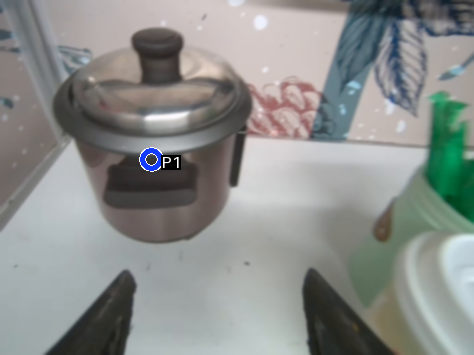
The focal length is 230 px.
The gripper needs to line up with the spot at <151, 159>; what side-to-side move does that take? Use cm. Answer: left: 5.5
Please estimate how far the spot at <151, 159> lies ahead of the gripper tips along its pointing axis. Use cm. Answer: 11.1
